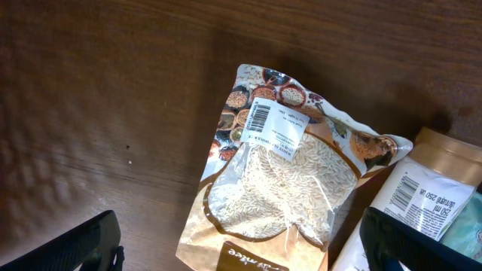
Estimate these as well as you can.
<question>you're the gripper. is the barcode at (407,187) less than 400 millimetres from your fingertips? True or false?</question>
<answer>true</answer>
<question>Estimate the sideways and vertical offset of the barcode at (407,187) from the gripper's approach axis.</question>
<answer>126 millimetres right, 44 millimetres down</answer>
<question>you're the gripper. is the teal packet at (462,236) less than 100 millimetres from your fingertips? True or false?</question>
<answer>false</answer>
